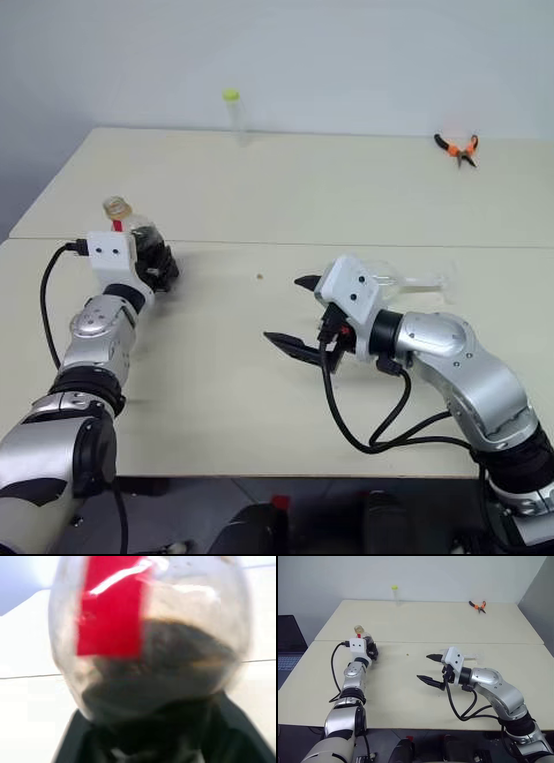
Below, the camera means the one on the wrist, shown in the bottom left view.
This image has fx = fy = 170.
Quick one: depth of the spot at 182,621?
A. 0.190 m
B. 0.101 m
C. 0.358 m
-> A.
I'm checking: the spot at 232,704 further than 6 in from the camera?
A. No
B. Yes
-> A.
